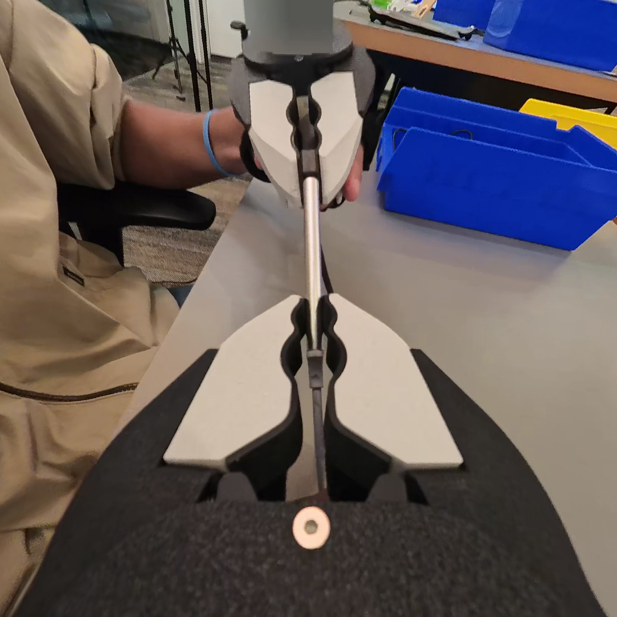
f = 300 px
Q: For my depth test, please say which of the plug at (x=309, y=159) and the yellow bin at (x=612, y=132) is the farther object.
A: yellow bin
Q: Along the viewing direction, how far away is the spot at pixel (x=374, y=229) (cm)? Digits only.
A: 37.2
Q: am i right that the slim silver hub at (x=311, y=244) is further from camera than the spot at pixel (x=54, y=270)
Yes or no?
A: No.
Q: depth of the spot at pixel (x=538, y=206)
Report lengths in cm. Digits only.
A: 36.3
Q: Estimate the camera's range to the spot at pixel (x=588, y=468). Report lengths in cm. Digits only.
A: 19.3
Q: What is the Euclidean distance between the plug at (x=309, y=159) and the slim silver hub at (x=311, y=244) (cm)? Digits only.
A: 4.7
